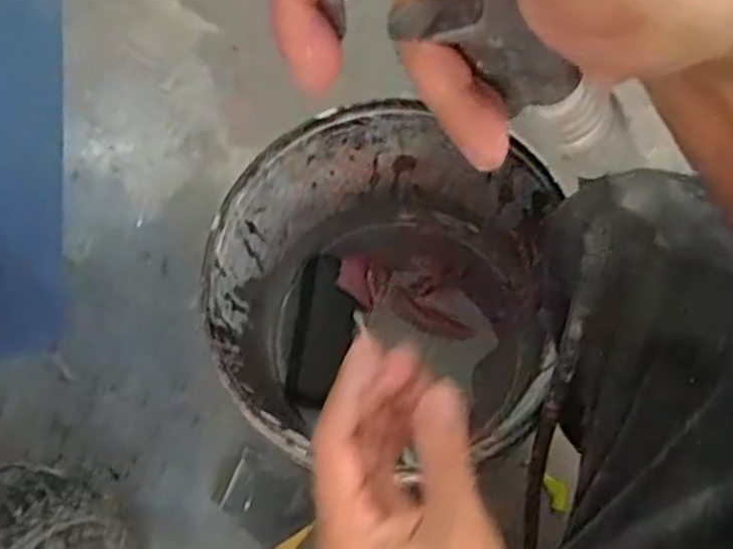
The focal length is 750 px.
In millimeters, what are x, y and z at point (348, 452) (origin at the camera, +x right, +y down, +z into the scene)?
(-8, 78, 327)

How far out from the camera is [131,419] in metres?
0.932

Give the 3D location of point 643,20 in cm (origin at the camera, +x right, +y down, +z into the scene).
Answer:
(6.3, -5.8, 17.0)

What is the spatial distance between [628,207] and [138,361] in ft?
2.177

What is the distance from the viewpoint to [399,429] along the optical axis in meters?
0.329

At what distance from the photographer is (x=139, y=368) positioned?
927 millimetres

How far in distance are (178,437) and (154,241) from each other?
248 mm

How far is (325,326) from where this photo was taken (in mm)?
810

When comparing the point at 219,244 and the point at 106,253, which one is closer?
the point at 219,244

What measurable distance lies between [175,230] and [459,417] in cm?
67.5

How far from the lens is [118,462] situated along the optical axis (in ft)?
3.058

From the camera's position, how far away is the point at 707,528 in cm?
45.0

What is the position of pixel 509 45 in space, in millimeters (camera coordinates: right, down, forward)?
(41, -66, 215)

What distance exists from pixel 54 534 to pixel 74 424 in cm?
43.5

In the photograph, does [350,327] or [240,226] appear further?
[350,327]

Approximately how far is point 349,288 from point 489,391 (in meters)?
0.185

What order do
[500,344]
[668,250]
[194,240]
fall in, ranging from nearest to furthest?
[668,250]
[500,344]
[194,240]

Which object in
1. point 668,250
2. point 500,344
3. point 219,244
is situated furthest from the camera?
point 500,344

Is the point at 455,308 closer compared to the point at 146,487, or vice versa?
the point at 455,308

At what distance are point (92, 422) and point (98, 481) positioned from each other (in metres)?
0.071

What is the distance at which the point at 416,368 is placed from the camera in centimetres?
34.8

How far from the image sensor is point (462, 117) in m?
0.224

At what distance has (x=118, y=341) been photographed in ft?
3.018
